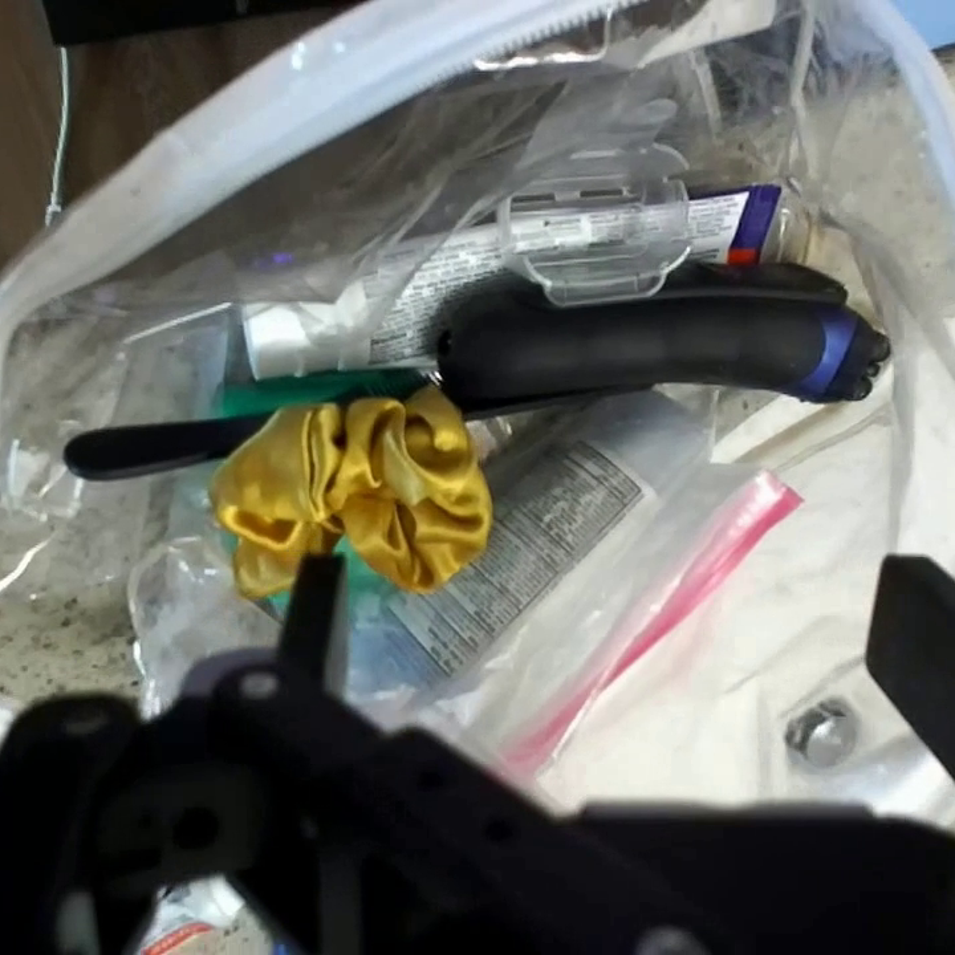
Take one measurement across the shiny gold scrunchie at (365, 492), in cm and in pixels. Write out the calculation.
True size ≈ 8.2 cm
Opposite edges: (217, 520), (486, 481)
Apparent size = √((486 - 217)² + (520 - 481)²) = 272 px
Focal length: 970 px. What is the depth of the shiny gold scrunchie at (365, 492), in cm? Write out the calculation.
Depth = focal length · true size / apparent size = 970 · 8.2 / 272 = 29.2 cm
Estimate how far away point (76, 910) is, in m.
0.083
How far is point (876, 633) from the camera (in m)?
0.158
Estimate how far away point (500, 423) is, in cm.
35.6
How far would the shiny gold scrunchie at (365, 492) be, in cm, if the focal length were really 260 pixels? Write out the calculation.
Depth = focal length · true size / apparent size = 260 · 8.2 / 272 = 7.8 cm
